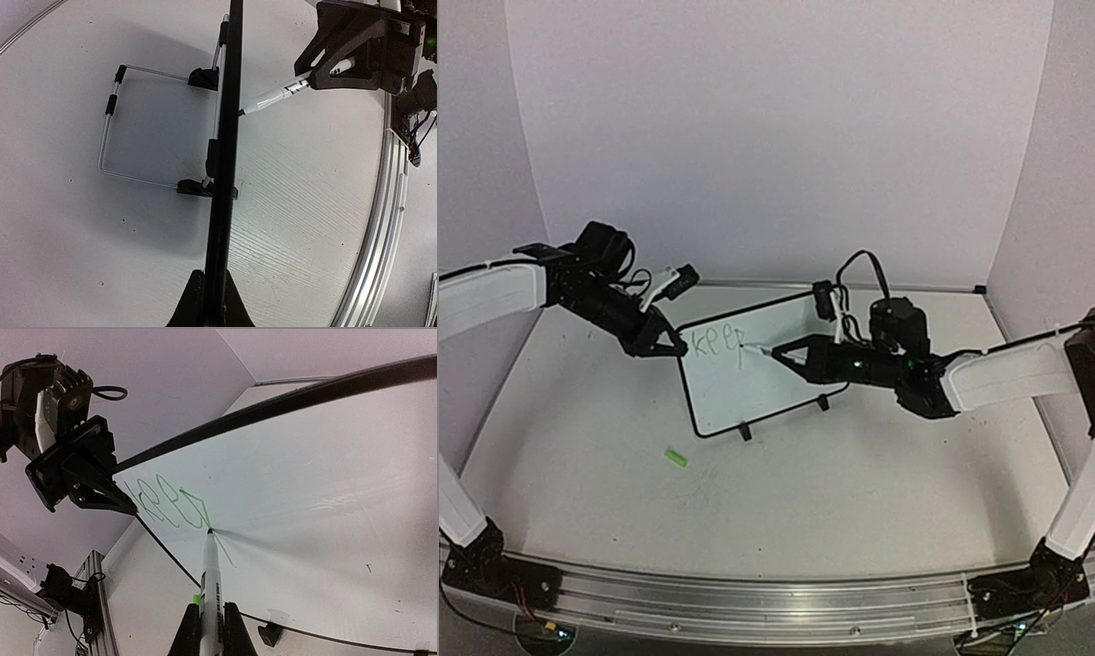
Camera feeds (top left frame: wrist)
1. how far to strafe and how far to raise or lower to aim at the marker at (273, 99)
Right 3.7 cm; up 6.1 cm.
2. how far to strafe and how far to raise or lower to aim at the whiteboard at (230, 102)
Right 0.5 cm; up 7.3 cm.
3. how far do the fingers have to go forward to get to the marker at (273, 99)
7.9 cm.
